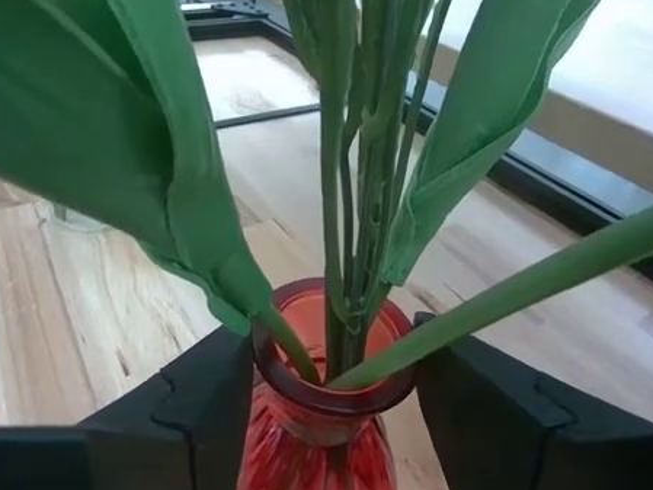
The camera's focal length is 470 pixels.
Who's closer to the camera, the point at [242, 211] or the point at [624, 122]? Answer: the point at [624, 122]
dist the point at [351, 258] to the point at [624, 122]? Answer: about 78 mm
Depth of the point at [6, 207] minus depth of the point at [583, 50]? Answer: about 121 mm
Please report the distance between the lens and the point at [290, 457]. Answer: about 115 mm
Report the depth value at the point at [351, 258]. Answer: about 91 mm
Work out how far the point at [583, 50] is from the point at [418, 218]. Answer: about 125 mm
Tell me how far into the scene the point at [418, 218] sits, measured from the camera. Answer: about 88 mm
